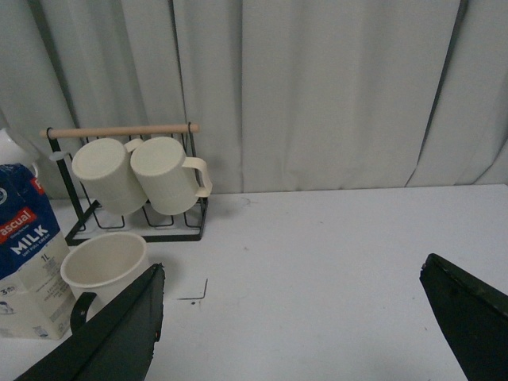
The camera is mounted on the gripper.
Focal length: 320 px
(1) Tell me the distance from the viewpoint to the cup at (104,266).
Solution: Looks like 0.408 metres.
(2) Could you work out how far sideways the hand needs to shift to line up with the cup at (104,266)?
Solution: 0.203 metres to the left.
(3) tell me up or down in the wrist image to point at the cup at (104,266)
Solution: The gripper should go down.
